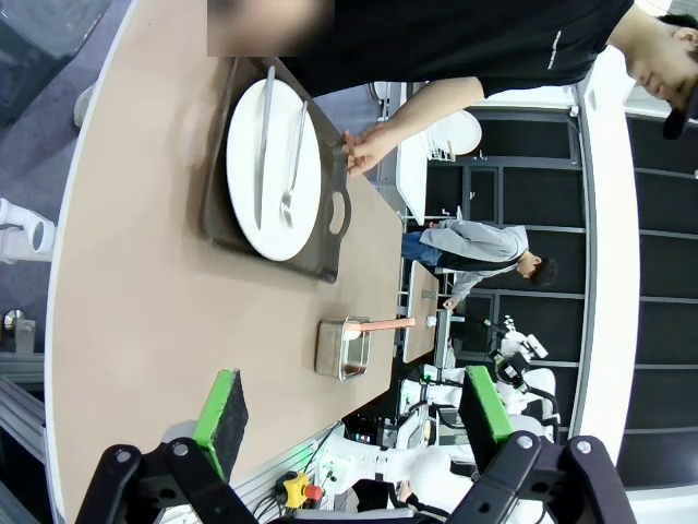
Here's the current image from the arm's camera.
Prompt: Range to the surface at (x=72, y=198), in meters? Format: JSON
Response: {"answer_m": 0.263}

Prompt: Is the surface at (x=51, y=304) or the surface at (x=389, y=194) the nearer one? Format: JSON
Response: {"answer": "surface at (x=51, y=304)"}

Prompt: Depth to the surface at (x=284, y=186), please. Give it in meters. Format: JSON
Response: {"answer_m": 0.555}

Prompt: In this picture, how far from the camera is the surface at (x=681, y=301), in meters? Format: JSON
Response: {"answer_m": 3.154}

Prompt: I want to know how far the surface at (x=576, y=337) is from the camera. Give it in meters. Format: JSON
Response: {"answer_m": 3.792}

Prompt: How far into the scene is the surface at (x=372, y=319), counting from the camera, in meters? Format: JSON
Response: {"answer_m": 1.076}

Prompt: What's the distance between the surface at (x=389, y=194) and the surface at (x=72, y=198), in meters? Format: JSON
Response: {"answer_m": 1.385}

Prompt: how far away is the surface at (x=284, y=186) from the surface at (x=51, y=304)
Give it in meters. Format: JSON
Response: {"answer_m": 0.366}

